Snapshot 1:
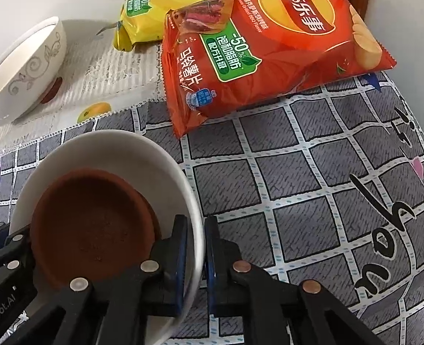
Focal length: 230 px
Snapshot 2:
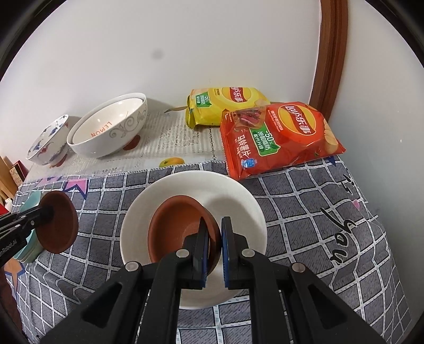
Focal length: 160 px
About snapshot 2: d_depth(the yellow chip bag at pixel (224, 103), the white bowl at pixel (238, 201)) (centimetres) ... 13
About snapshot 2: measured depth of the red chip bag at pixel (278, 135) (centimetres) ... 20
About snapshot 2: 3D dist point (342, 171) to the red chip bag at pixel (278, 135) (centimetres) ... 14
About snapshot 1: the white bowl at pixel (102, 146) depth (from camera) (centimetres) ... 12
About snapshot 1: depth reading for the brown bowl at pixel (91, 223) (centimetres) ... 12
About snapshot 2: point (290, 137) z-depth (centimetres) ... 20
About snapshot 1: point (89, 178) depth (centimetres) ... 11
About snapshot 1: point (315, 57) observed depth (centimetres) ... 13
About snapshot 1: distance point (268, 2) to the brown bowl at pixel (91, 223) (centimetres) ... 20
